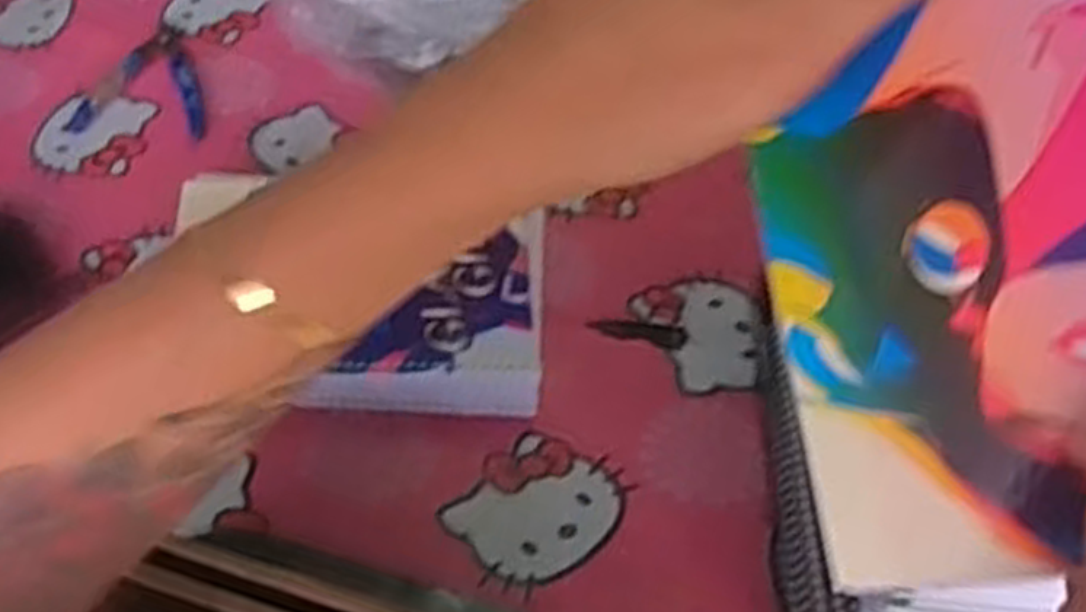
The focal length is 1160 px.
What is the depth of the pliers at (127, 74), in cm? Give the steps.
Opposite edges: (66, 125), (208, 125)
Actual size across the line of sight ≈ 9.5 cm
Apparent size = 208 - 66 = 142 px
Depth = focal length * actual size / apparent size = 1160 * 9.5 / 142 = 77.6 cm
